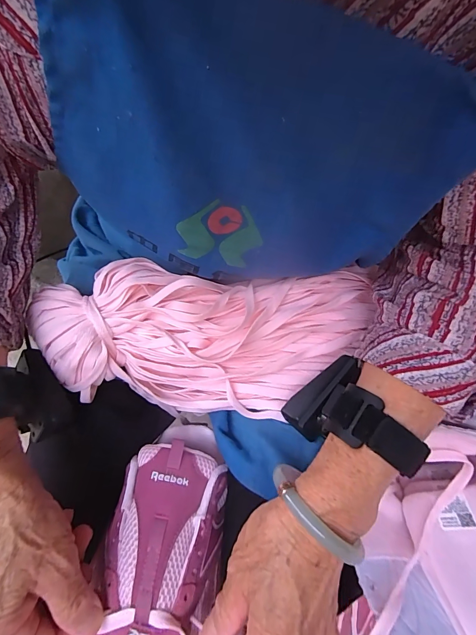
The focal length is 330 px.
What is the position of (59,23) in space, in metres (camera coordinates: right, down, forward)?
(-0.084, -0.139, 0.143)

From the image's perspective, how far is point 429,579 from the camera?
26.1 cm

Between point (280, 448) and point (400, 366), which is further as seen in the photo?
point (280, 448)

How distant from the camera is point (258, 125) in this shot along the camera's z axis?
16.7 cm

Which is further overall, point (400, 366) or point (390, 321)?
point (390, 321)

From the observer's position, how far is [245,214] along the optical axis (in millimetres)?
235

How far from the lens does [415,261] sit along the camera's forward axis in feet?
0.77

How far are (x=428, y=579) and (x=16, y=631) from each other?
10.53 inches

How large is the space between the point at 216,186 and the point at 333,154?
2.90 inches

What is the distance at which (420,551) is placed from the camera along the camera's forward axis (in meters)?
0.27

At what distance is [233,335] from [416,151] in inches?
7.17

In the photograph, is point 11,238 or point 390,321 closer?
point 390,321

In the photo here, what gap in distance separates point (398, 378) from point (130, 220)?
0.734ft

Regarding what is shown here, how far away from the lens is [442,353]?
20.7 cm

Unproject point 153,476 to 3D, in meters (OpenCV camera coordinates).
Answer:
(-0.068, 0.125, 0.277)

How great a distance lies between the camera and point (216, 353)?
0.918 feet

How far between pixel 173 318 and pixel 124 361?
0.194 ft

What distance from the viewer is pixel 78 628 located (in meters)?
0.22

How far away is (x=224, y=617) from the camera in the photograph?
0.22 meters

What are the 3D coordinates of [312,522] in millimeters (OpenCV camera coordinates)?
(42, 115, 204)

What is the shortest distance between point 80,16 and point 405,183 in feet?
0.57
